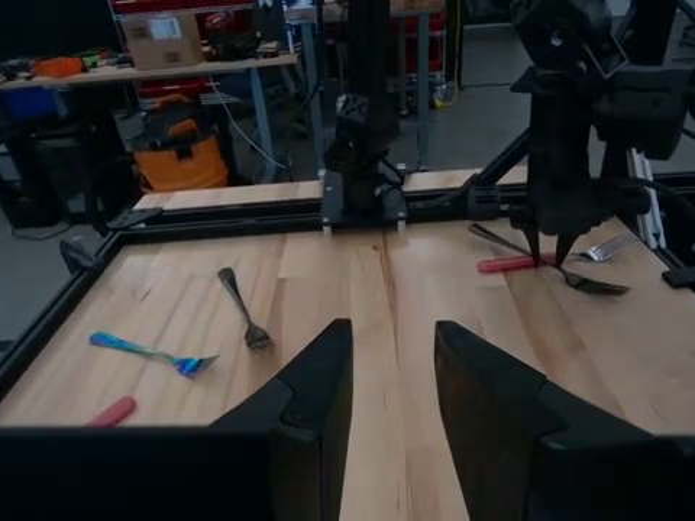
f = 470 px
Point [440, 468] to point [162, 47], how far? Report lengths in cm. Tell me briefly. I get 268.1 centimeters.
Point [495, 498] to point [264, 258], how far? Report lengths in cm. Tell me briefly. I get 58.6 centimeters.
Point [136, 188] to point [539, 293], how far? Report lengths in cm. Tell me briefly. I get 284.3 centimeters.
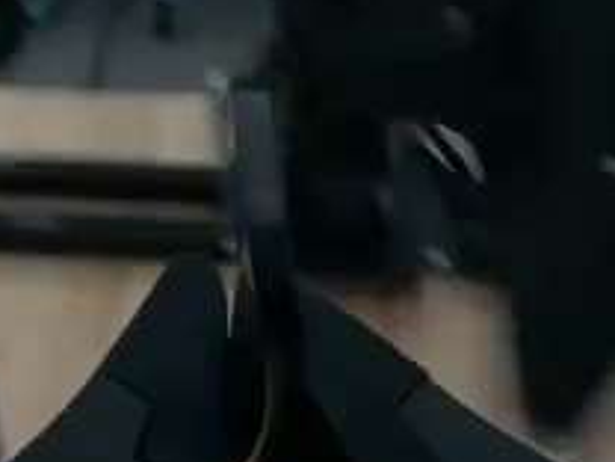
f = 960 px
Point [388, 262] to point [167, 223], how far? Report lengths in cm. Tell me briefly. I get 12.6 centimeters.
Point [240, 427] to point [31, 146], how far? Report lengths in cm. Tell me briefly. I get 56.6 centimeters.
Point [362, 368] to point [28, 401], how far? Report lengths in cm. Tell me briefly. I get 40.5 centimeters.
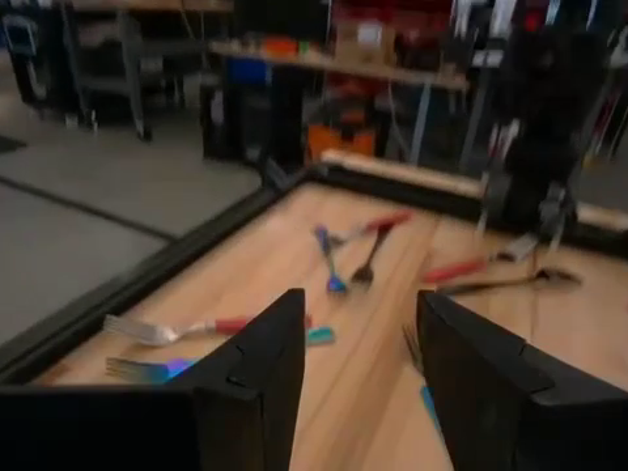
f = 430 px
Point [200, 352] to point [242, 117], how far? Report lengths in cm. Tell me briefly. I get 279.0 centimeters.
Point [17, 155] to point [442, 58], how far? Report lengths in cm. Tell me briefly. I get 299.7 centimeters.
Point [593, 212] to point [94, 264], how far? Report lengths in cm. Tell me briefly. I get 193.6 centimeters.
